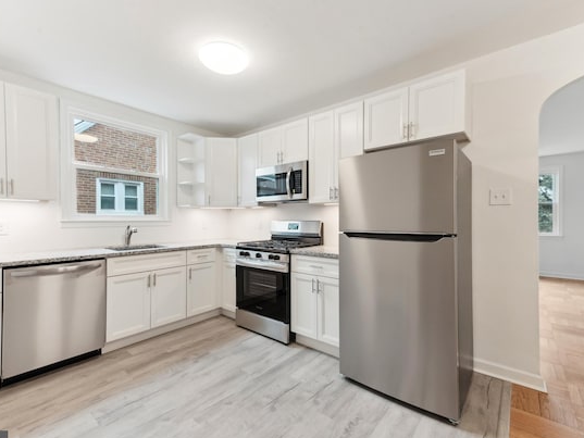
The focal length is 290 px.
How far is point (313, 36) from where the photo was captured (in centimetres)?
212

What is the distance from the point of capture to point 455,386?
1.78 metres

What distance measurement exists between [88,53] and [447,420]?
11.9 feet

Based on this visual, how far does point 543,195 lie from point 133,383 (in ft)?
25.9

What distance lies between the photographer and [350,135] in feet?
9.20

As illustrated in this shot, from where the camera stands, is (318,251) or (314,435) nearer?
(314,435)

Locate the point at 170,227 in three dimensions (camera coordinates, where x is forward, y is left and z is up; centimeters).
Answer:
(375, 159, -11)

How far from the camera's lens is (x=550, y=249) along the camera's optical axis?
6.24 m

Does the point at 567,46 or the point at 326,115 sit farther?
the point at 326,115

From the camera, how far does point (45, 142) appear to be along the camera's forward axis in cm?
257

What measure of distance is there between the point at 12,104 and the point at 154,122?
1.40m

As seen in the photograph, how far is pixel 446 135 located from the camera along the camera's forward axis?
2.30m

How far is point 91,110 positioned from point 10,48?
868 millimetres

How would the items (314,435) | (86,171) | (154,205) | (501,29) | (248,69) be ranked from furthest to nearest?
1. (154,205)
2. (86,171)
3. (248,69)
4. (501,29)
5. (314,435)

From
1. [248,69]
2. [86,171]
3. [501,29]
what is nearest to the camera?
[501,29]

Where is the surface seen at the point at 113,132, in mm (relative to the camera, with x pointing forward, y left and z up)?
(3294, 2043, 993)

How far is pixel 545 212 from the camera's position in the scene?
636 cm

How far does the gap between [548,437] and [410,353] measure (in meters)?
0.82

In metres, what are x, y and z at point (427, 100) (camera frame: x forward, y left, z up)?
(2.36, -1.06, 0.93)

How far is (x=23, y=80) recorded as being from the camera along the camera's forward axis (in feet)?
8.45

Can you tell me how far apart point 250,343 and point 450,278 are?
1.96 metres

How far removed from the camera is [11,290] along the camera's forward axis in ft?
6.76

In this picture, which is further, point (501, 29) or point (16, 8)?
point (501, 29)
